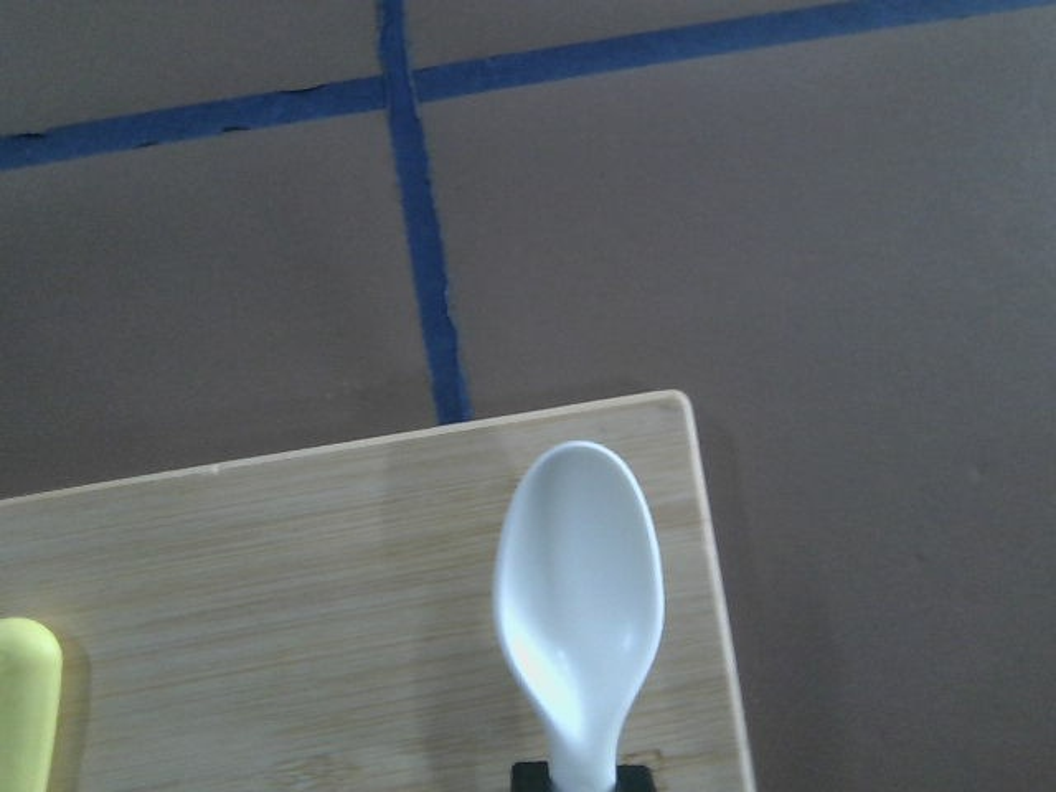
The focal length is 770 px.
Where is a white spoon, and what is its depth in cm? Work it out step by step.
Pixel: (578, 565)
Edges: (495, 617), (662, 617)
Span in the image = 662 - 495 = 167 px
Actual span: about 3.5 cm
Distance = focal length * actual span / span in the image = 770 * 3.5 / 167 = 16.1 cm
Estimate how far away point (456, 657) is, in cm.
19.3
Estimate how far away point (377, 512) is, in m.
0.197
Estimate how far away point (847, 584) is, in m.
0.212
